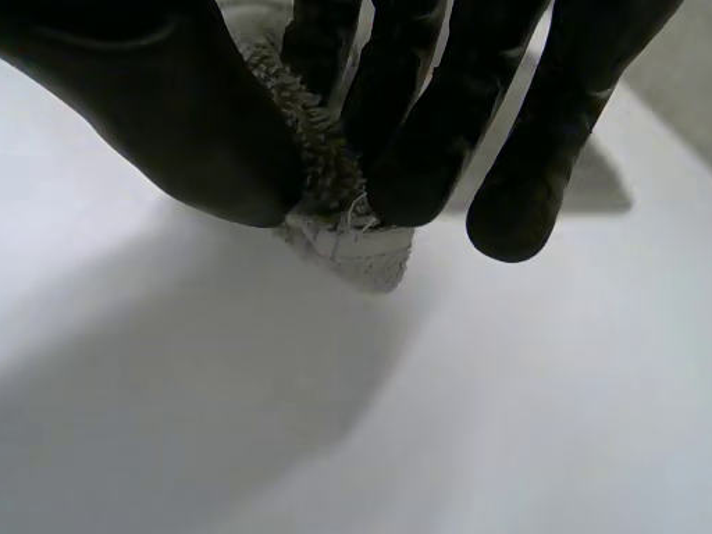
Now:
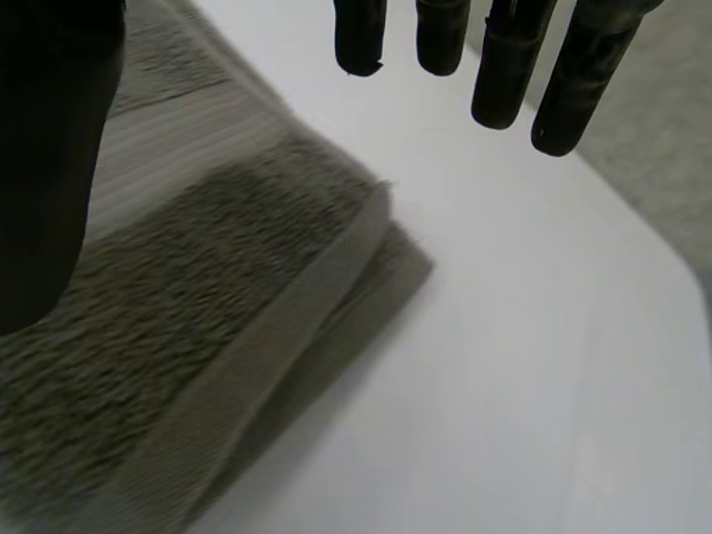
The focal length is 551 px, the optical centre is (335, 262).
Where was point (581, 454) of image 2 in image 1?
out of view
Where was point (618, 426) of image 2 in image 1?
out of view
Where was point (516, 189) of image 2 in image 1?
[707, 276]
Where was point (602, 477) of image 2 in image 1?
out of view
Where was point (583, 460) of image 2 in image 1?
out of view
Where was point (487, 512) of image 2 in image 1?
out of view
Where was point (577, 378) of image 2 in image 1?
out of view
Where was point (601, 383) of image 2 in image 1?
out of view
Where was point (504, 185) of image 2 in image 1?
[695, 273]
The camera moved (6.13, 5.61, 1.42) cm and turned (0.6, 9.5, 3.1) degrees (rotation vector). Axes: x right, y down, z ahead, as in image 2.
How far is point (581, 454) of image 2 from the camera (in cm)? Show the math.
Same point in image 1: out of view, so can't triangulate
Depth by eye: about 26.4 cm
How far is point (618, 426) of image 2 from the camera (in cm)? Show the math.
Same point in image 1: out of view, so can't triangulate
Depth by eye: about 30.2 cm
